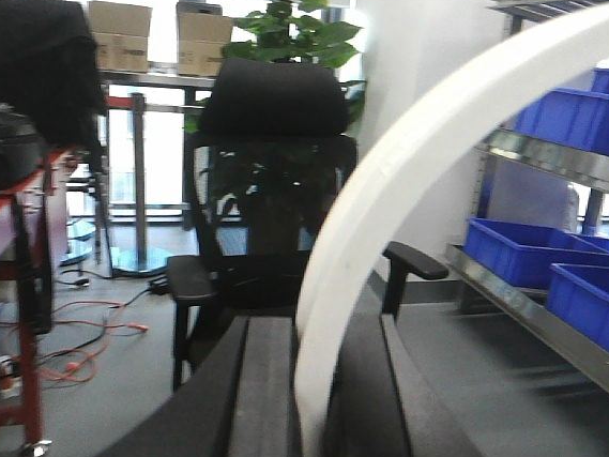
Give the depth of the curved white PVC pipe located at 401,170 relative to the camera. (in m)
0.08

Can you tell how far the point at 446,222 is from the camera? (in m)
2.34

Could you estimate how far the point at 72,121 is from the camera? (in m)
1.63

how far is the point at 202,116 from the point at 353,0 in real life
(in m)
1.78

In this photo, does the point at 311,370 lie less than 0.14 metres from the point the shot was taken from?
yes

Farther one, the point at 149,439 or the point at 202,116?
point at 202,116

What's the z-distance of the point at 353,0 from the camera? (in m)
2.79

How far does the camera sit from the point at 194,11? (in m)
2.50

